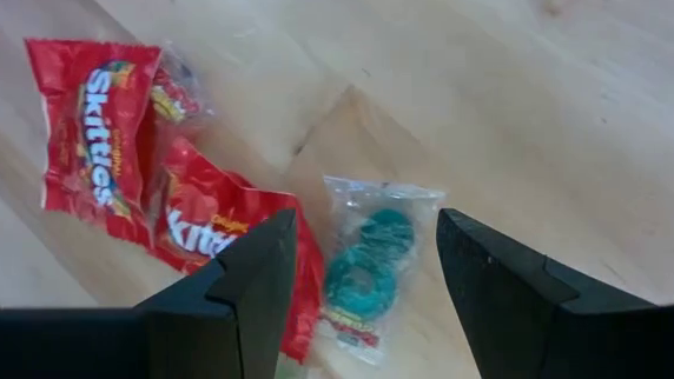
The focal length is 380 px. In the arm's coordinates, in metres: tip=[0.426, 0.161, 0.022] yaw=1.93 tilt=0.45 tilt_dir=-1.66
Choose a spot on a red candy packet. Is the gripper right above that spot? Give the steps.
Red candy packet: at (92, 74)
Spot straight below the gripper: (399, 208)
Error right in the picture ≈ -0.129 m
Error up in the picture ≈ 0.046 m
Picture right, in the arm's axes = (cos(yaw), sin(yaw)) = (cos(1.93), sin(1.93)) = (-0.352, 0.936)
Picture up, in the arm's axes = (-sin(yaw), cos(yaw)) = (-0.936, -0.352)
Move = error right × picture right + error up × picture up = -0.129 × (-0.352, 0.936) + 0.046 × (-0.936, -0.352) = (0.002, -0.137) m
New position = tip + move = (0.426, 0.161) + (0.002, -0.137) = (0.428, 0.024) m
Distance to move = √(0.002² + (-0.137)²) = 0.137 m
Lined up (within 0.02 m)? 0.137 ≥ 0.02, so no
